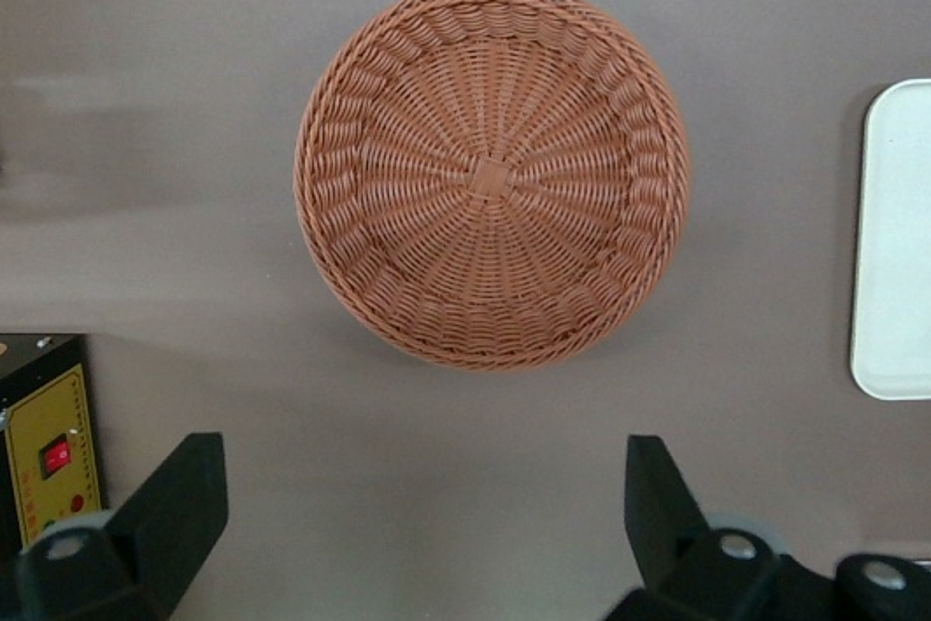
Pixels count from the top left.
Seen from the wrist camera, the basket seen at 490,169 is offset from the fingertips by 2 centimetres right.
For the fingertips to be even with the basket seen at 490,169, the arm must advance 39 centimetres.
